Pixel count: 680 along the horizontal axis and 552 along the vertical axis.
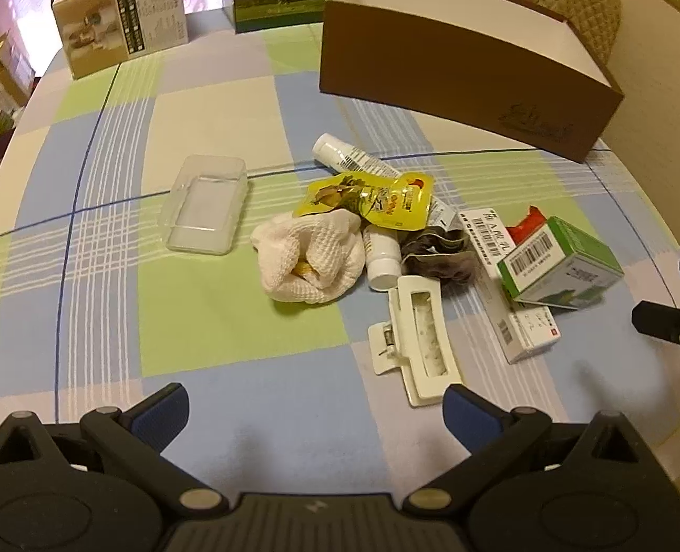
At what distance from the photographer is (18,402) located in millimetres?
211

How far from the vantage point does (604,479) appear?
0.183ft

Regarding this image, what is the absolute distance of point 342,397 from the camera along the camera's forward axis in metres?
0.248

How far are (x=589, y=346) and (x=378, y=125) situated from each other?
0.301 meters

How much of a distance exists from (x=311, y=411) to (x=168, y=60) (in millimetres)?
490

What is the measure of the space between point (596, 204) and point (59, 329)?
1.797 feet

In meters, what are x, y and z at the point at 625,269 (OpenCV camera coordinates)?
(0.302, -0.011, 0.335)

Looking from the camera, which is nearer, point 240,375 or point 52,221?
point 240,375

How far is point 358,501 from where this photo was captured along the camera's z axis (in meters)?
0.059

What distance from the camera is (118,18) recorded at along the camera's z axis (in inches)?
15.06

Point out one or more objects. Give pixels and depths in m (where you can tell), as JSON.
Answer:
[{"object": "open brown cardboard box", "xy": [459, 79], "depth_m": 0.369}, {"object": "clear plastic tray", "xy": [206, 210]}, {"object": "checked worktop", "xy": [233, 320], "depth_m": 0.270}]

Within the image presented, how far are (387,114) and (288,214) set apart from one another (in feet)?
0.655

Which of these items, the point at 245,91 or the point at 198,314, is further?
the point at 245,91

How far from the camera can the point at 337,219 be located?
257 millimetres

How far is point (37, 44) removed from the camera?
94.5 centimetres

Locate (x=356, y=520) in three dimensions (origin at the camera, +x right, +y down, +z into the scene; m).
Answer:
(0.003, 0.039, 0.054)

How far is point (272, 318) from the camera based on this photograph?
0.273 meters

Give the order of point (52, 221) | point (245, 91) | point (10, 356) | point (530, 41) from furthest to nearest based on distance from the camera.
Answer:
point (530, 41)
point (245, 91)
point (52, 221)
point (10, 356)
